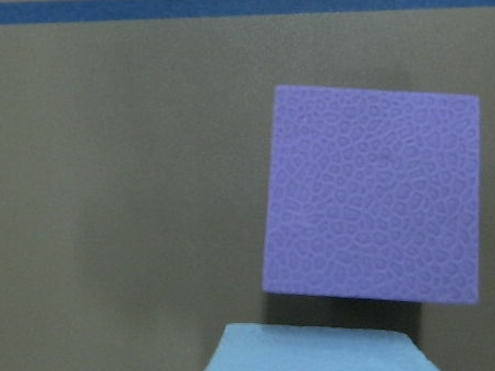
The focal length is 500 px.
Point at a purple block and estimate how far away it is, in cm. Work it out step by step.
Location: (373, 199)
Edge pixels: (270, 188), (478, 200)
Size in the image = √((478 - 270)² + (200 - 188)²) = 208 px
Physical size ≈ 6.0 cm
Depth = focal length · physical size / size in the image = 500 · 6.0 / 208 = 14.4 cm
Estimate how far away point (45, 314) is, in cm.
20.2
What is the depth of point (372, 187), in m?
0.14
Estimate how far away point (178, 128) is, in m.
0.21
